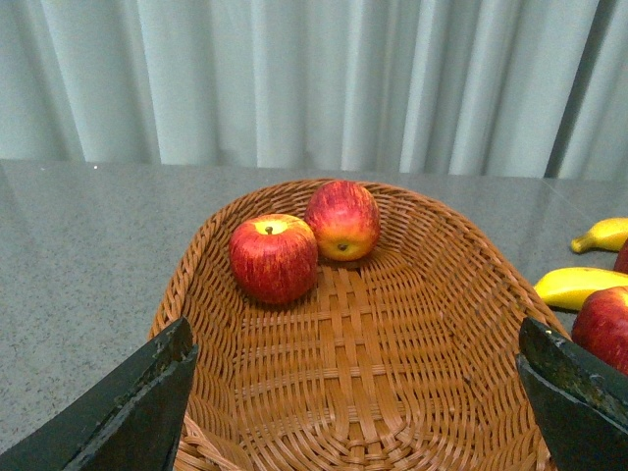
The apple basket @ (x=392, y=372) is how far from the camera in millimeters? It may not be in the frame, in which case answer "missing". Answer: Approximately 266 millimetres.
